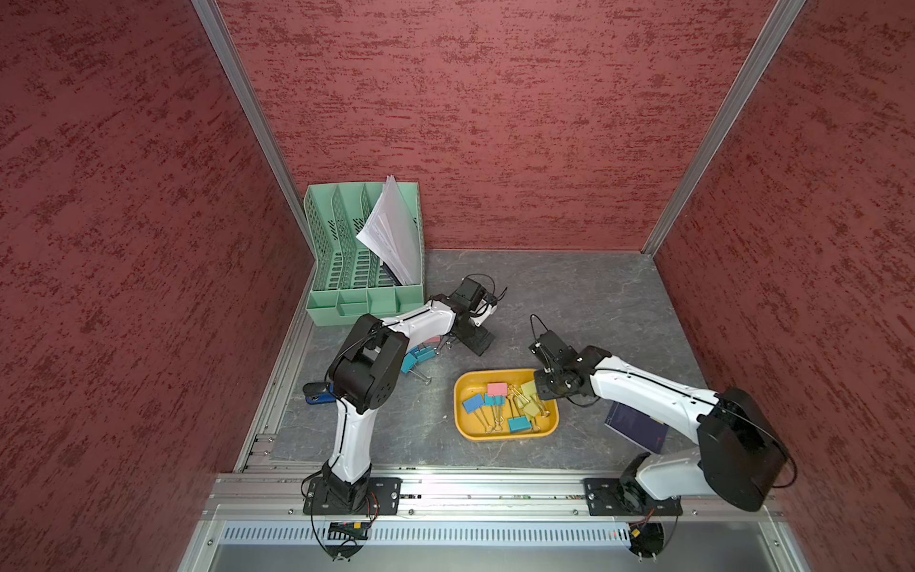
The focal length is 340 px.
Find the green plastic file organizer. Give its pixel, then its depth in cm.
(350, 276), 113.4 cm
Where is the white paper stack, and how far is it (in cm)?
(391, 230), 95.7 cm
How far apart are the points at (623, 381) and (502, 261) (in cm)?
70.1
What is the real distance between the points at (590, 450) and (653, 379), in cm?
38.3
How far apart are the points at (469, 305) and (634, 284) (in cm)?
65.6
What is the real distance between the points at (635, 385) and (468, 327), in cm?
40.4
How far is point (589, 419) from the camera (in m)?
0.867
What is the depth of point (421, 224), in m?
1.162
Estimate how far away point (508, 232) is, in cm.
120.9
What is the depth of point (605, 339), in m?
1.015
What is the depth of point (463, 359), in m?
0.968
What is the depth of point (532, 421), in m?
0.856
